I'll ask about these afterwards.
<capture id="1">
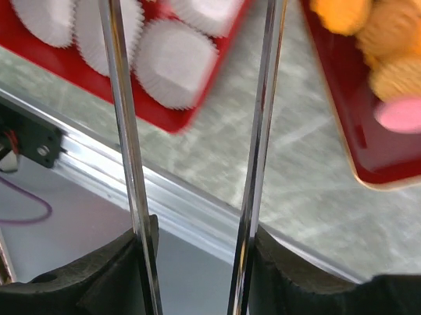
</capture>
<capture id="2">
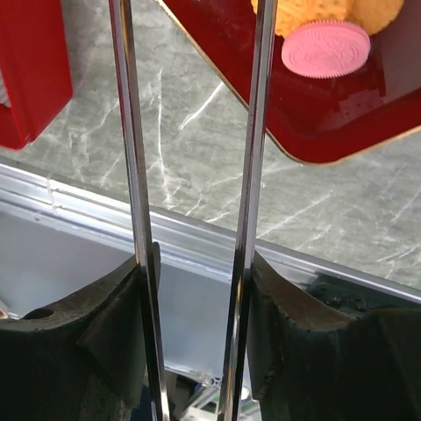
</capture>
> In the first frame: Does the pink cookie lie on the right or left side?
right
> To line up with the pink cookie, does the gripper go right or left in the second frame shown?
right
